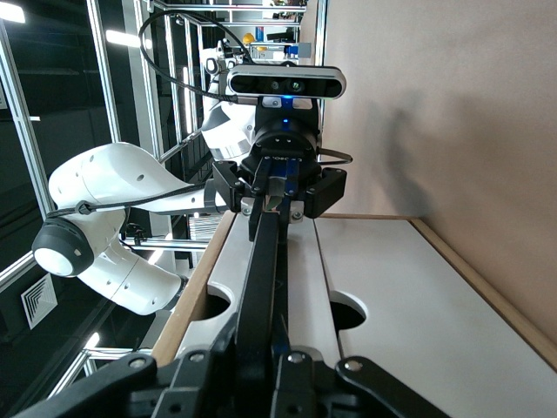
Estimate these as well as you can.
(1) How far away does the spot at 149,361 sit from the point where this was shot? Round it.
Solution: Depth: 11 centimeters.
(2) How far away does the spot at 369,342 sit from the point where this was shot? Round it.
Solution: Depth: 17 centimeters.
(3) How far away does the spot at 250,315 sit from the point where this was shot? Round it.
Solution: Depth: 14 centimeters.
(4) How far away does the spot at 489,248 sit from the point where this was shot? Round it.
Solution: Depth: 23 centimeters.
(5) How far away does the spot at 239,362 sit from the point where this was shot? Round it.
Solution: Depth: 12 centimeters.
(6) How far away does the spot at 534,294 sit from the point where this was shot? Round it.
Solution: Depth: 19 centimeters.
